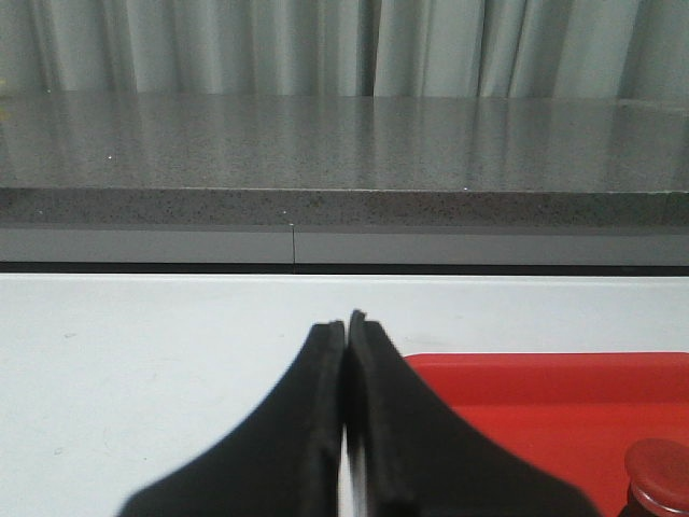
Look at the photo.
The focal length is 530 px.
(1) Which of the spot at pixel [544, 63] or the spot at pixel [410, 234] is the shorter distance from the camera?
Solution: spot at pixel [410, 234]
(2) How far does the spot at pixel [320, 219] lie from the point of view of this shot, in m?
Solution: 0.539
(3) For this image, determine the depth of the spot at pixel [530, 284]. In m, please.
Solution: 0.551
